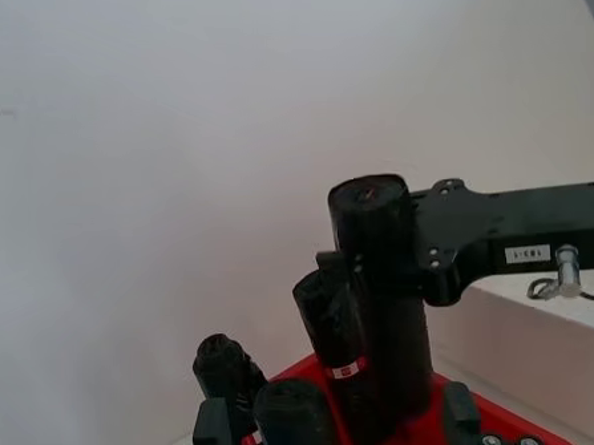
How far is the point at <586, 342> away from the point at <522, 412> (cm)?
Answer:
Looks like 12 centimetres.
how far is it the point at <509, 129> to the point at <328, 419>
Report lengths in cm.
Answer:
approx 53 centimetres
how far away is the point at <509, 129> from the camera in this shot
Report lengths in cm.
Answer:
Depth: 68 centimetres.
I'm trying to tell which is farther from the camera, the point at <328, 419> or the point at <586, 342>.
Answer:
The point at <586, 342>, by depth.
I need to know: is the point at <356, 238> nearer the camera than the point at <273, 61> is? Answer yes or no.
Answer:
yes
